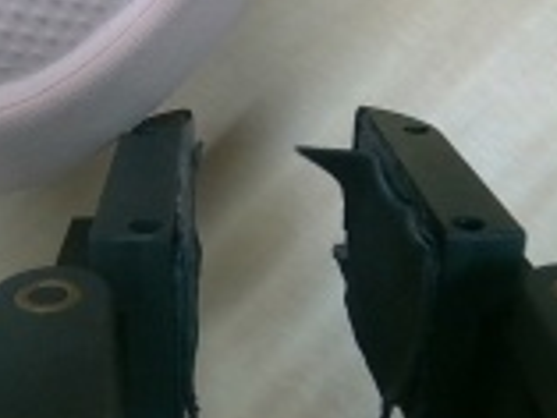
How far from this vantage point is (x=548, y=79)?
0.138 meters

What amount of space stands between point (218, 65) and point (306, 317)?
4.6 cm

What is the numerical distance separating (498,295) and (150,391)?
3.7 cm

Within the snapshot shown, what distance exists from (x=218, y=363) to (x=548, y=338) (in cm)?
7.1

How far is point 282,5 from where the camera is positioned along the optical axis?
5.12 inches

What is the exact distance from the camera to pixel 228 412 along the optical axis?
13.3cm

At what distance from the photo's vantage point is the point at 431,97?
13.5cm

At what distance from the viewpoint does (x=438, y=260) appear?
0.262 feet

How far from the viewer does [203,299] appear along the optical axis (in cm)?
13.1

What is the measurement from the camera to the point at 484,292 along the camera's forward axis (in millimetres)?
81

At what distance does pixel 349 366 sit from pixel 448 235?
6.3cm

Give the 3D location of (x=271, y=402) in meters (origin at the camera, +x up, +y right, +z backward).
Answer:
(-0.033, -0.002, -0.134)

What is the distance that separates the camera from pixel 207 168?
13.0 cm

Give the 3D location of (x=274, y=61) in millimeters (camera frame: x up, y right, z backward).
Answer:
(25, -1, -130)

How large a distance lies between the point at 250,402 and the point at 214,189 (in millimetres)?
37

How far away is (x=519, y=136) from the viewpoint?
13.8cm

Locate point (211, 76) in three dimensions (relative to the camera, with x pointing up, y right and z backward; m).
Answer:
(0.022, -0.012, -0.129)
